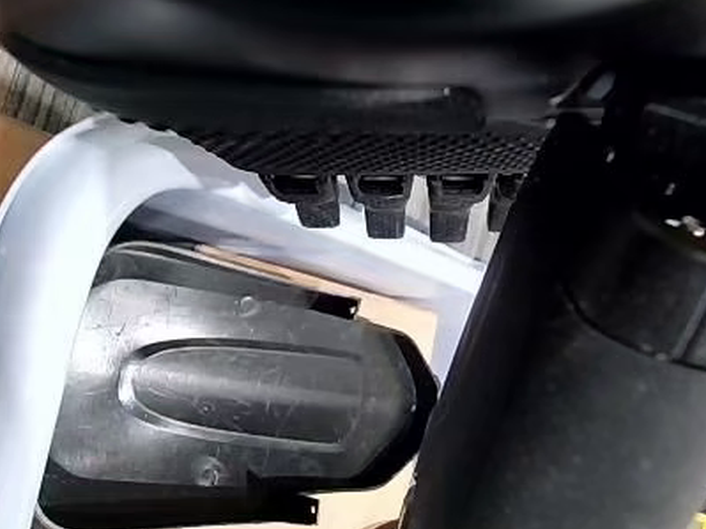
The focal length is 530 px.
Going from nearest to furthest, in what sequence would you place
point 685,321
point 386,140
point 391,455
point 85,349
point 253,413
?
point 685,321
point 386,140
point 85,349
point 253,413
point 391,455

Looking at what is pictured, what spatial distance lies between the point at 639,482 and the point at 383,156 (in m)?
0.058

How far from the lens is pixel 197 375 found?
31.0 centimetres

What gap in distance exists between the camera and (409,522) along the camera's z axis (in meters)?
0.076

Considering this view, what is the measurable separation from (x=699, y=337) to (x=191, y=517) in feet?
0.975

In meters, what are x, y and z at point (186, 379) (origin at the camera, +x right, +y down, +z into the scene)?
(-0.089, 0.064, 0.307)

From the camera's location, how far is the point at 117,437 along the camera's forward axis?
0.288 metres

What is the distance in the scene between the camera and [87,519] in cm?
26.0

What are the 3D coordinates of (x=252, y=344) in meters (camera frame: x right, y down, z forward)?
(-0.058, 0.048, 0.329)

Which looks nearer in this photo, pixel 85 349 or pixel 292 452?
pixel 85 349

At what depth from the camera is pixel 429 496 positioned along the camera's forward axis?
71 mm

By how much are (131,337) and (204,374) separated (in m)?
0.044

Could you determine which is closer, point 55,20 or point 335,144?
point 55,20

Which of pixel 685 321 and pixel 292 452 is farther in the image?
pixel 292 452

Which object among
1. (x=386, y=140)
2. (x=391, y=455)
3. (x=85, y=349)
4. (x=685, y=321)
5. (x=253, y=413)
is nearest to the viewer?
(x=685, y=321)

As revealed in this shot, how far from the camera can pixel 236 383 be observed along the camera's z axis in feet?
1.065

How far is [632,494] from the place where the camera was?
5.8 centimetres

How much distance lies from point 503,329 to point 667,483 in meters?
0.026

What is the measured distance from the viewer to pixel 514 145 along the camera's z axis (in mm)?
79

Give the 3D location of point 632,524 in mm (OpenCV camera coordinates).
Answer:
(34, 32, 60)

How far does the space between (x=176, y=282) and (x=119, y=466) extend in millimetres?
97

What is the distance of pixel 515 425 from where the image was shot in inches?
2.35

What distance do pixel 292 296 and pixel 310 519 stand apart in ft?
0.436
